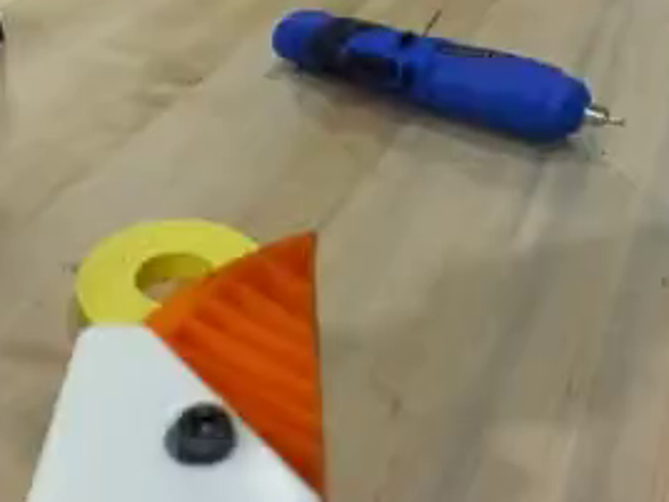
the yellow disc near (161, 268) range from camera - 42.6 cm
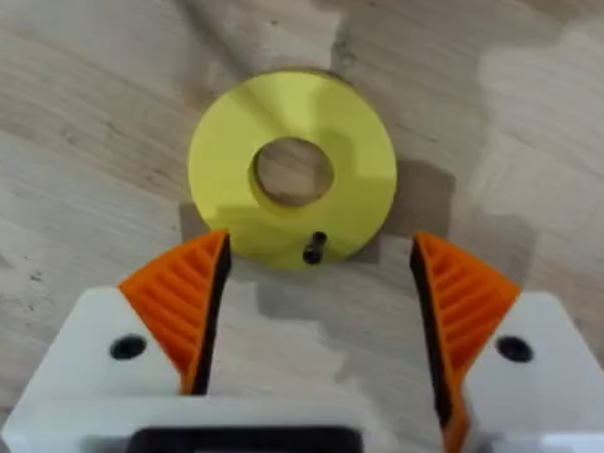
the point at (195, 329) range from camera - 16.3 cm
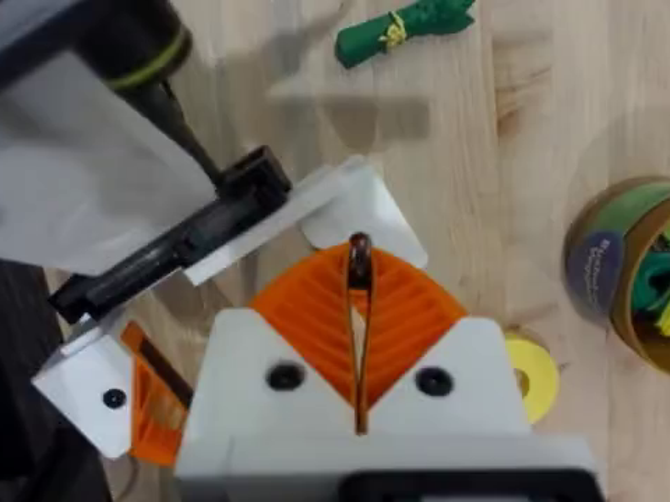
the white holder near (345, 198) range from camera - 21.5 cm
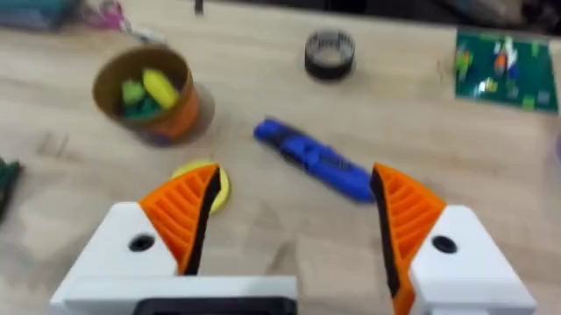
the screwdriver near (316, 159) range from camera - 45.1 cm
